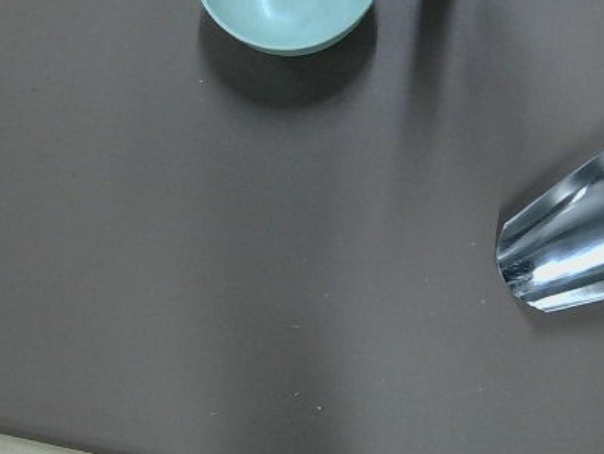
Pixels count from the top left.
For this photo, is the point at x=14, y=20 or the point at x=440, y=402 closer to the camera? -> The point at x=440, y=402 sits closer.
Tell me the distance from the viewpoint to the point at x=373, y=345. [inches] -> Looks like 20.1 in.
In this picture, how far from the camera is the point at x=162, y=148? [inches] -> It's roughly 21.6 in from the lens.
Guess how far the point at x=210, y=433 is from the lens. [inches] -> Its depth is about 20.3 in.
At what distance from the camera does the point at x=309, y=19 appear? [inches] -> It's about 21.3 in away.
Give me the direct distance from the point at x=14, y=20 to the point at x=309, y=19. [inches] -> Approximately 9.2 in.
